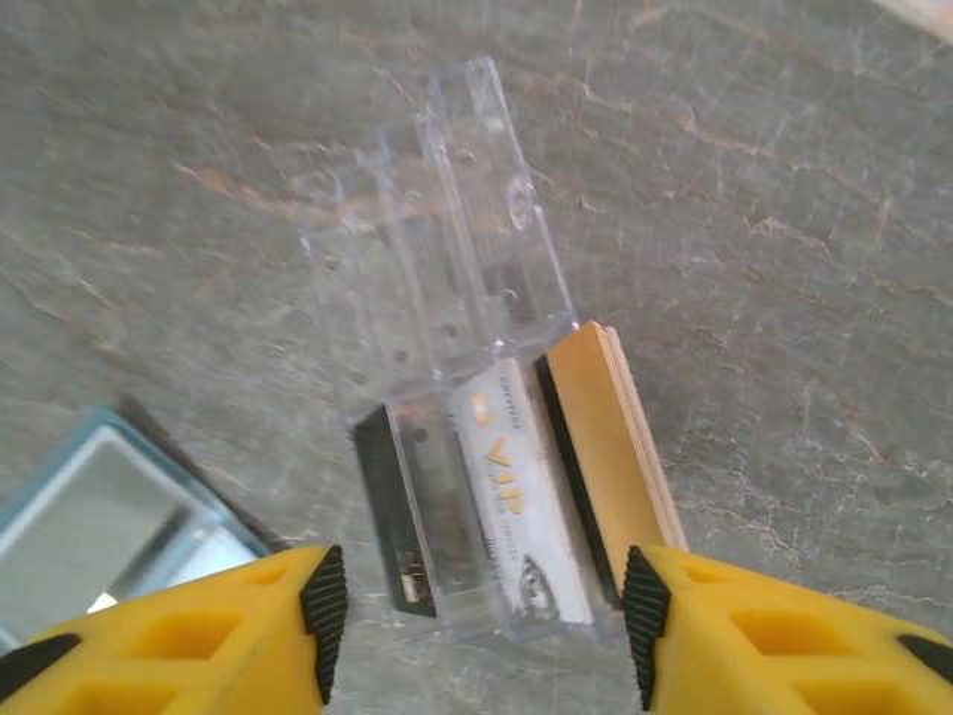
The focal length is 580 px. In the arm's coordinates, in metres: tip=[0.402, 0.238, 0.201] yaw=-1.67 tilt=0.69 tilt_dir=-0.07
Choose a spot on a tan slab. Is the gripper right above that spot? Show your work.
Tan slab: at (612, 440)
Going straight down, the gripper lands at: (493, 526)
Offset right in the image ≈ 0.034 m
Offset up in the image ≈ 0.028 m
Image right, in the arm's axes = (cos(yaw), sin(yaw)) = (cos(-1.67), sin(-1.67)) = (-0.099, -0.995)
Image up, in the arm's axes = (-sin(yaw), cos(yaw)) = (0.995, -0.099)
Move = offset right · image right + offset up · image up = 0.034 · (-0.099, -0.995) + 0.028 · (0.995, -0.099) = (0.024, -0.037) m
New position = tip + move = (0.402, 0.238) + (0.024, -0.037) = (0.426, 0.201) m
Length of the move = √(0.024² + (-0.037)²) = 0.044 m
Lined up (within 0.02 m)? 0.044 ≥ 0.02, so no
